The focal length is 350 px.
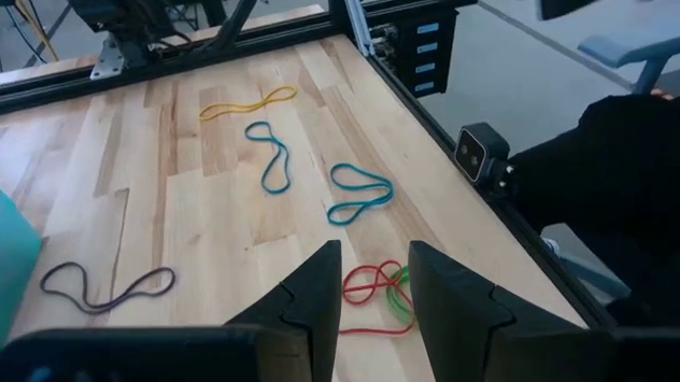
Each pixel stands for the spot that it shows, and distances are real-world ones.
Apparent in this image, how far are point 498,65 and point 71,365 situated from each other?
2354 millimetres

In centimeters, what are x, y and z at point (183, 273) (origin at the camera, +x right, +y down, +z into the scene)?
(-14.5, 7.7, 32.3)

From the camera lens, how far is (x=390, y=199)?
0.358 meters

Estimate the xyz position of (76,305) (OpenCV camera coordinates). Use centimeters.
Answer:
(-23.6, 10.2, 31.1)

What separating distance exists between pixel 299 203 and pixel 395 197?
10.0 centimetres

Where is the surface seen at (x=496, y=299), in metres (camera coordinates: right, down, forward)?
(0.031, 0.021, 0.067)

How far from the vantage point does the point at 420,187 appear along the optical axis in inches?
14.37

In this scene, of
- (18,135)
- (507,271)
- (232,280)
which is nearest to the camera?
(507,271)

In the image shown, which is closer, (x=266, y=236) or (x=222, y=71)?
(x=266, y=236)

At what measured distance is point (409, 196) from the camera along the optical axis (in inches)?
14.10

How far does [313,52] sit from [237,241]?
400mm

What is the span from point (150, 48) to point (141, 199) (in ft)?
1.138

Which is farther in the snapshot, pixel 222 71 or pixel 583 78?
pixel 583 78

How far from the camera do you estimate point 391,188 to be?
1.198 ft

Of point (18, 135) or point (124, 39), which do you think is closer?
point (18, 135)

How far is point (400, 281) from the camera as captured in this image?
29.3 centimetres

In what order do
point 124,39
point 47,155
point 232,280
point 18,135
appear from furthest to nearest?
1. point 124,39
2. point 18,135
3. point 47,155
4. point 232,280

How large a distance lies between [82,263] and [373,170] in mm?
311

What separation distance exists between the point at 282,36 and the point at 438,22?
30.8 cm

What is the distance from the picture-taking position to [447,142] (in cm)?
41.1

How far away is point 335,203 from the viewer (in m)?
0.362

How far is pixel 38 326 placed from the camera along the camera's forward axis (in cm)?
30.1

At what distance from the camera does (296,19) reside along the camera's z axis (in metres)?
0.666
